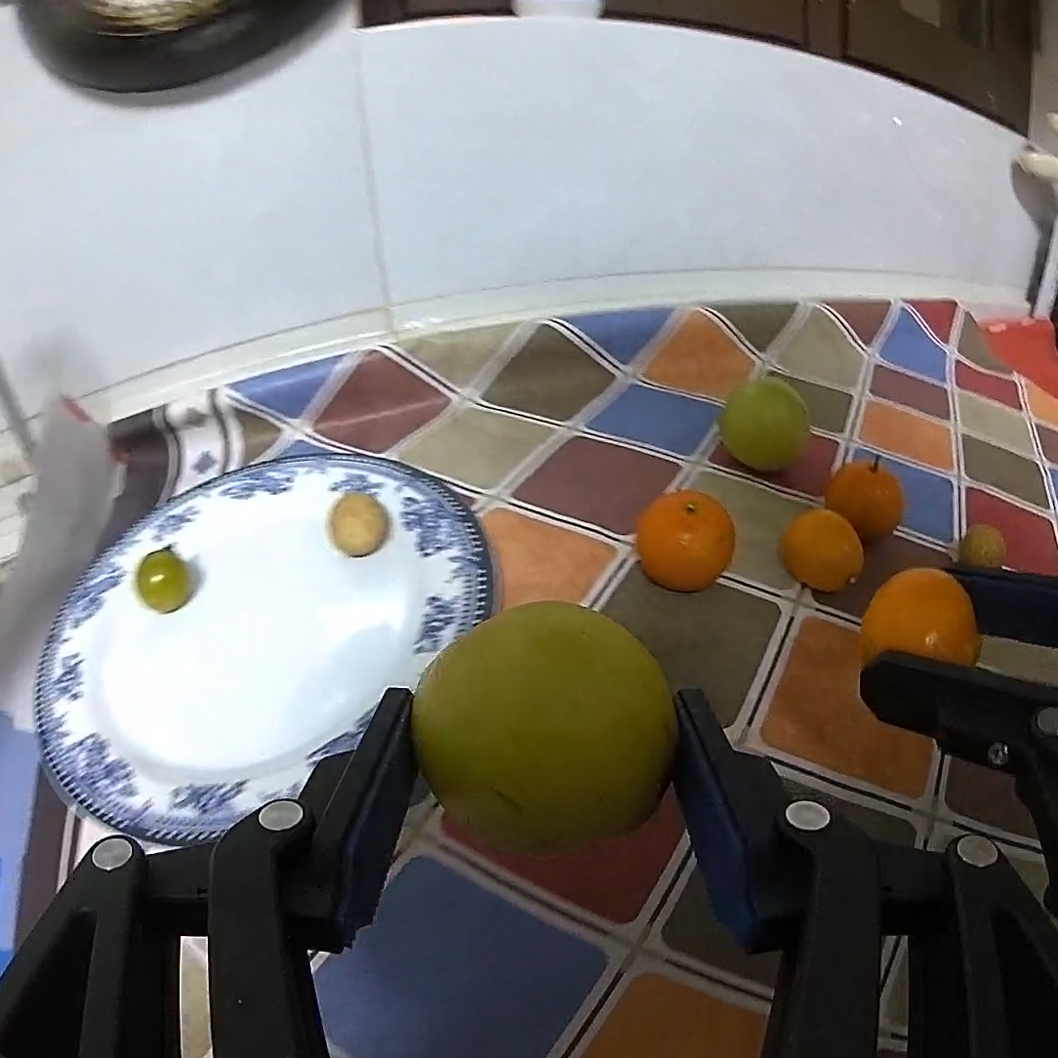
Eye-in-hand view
Does the big green fruit @ (545,725) surpass 72 mm in width?
A) Yes B) No
Answer: B
Determine whether the small green fruit @ (163,579) or the big green fruit @ (545,725) is closer to the camera.
A) the small green fruit B) the big green fruit
Answer: B
Depth-wise, the plate @ (442,520) or the cloth @ (510,959): which comes first?
A) the cloth B) the plate
Answer: A
